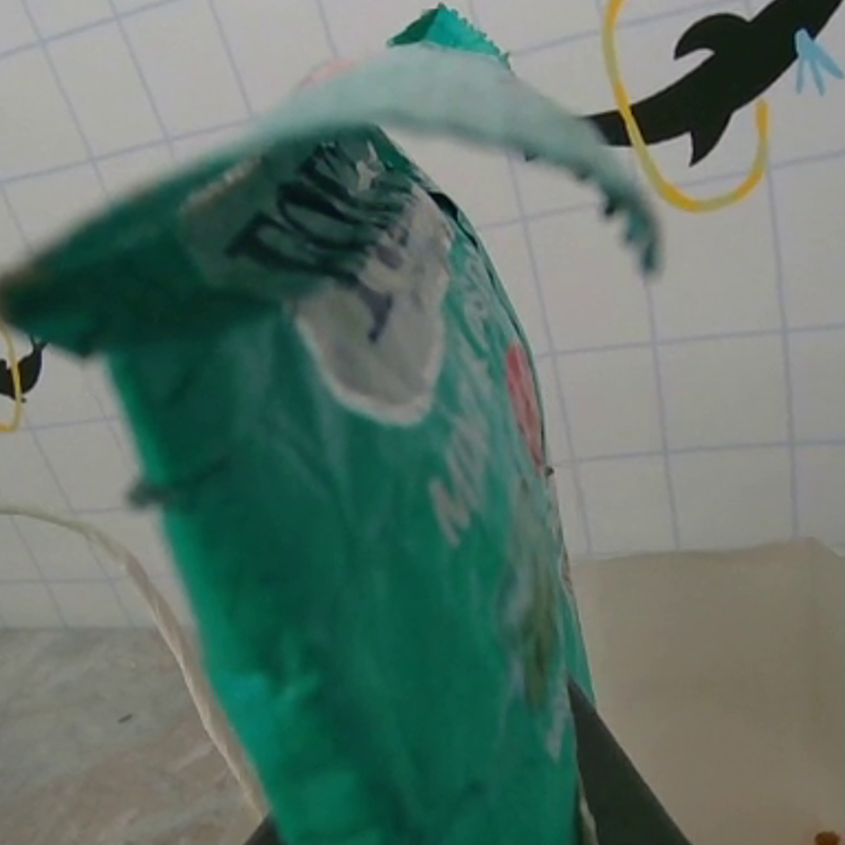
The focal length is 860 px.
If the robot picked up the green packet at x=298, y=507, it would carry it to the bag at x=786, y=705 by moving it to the right in the frame.
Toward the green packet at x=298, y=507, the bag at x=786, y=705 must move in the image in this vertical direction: up.
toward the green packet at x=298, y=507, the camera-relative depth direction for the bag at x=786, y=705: closer
